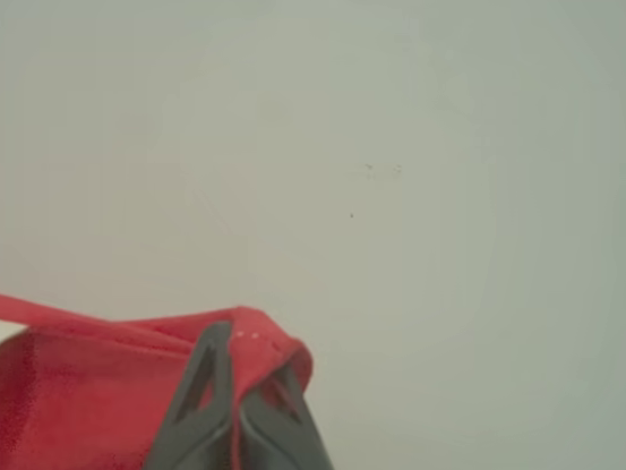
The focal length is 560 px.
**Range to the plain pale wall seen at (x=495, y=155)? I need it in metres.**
Approximately 0.270 m

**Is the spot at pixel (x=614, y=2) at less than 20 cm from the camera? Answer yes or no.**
No

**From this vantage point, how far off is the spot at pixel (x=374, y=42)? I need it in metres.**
Approximately 0.269 m

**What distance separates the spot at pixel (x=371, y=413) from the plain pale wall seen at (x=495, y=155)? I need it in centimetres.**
Approximately 13.6 cm

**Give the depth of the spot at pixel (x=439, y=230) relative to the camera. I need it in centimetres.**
Approximately 26.5 cm

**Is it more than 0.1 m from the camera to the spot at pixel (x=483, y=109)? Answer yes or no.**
Yes

